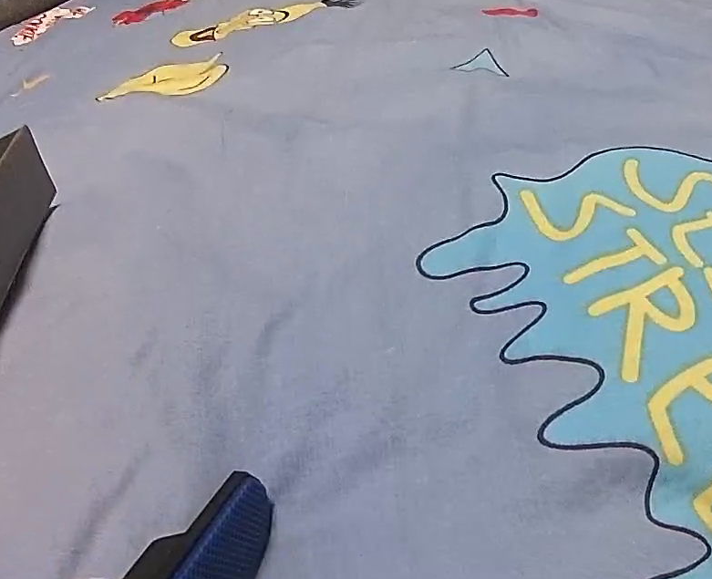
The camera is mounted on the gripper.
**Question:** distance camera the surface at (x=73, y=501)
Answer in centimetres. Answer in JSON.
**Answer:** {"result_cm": 11.0}

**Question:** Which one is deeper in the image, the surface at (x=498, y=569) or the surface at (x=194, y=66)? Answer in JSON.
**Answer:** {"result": "surface at (x=194, y=66)"}

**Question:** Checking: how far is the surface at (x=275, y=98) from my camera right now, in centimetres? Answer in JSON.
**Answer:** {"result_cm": 26.6}

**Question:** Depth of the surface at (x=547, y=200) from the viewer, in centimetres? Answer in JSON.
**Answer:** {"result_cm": 16.1}

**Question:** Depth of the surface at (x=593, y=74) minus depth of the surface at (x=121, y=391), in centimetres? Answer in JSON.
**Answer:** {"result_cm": 10.7}

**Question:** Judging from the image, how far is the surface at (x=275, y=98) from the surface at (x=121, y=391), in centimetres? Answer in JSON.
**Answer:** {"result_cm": 17.9}

